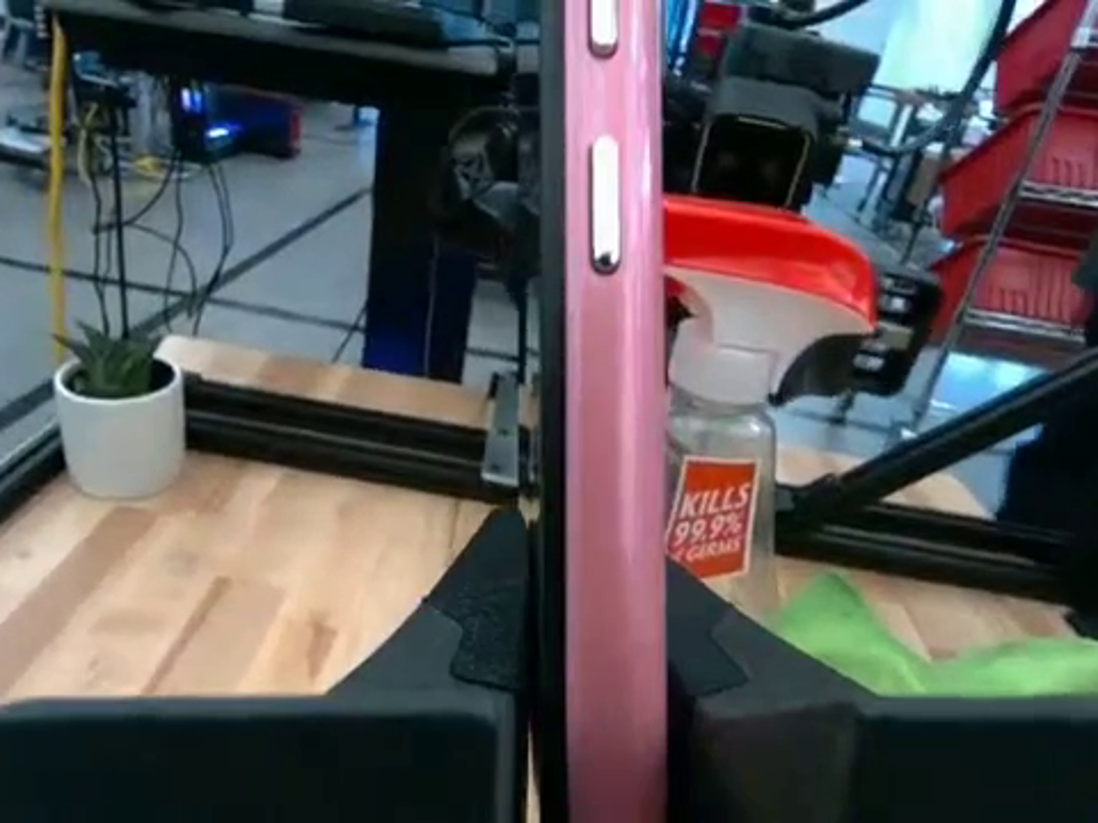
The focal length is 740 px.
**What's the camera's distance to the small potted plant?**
~18.5 inches

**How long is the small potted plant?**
~4.1 inches

